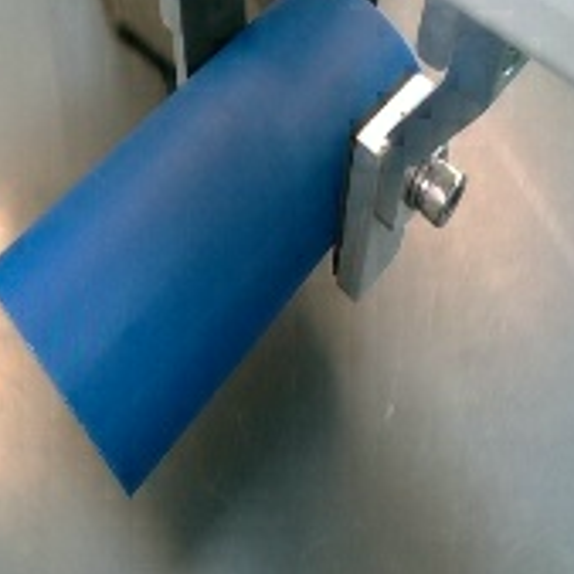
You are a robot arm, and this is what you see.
Between the point at 548,154 and the point at 15,18, what's the distance? Answer in centimetres. Leave out the unit.
23.9

Depth check: which is nearer the camera, the point at 419,137 or the point at 15,18?
point at 419,137

Checking: how far is the point at 548,154 from my camera right now? Answer in centimetres. Leave out the unit.
20.2

Camera-to-point at 62,103 range? Answer in centimetres. Leave out the unit.
21.8

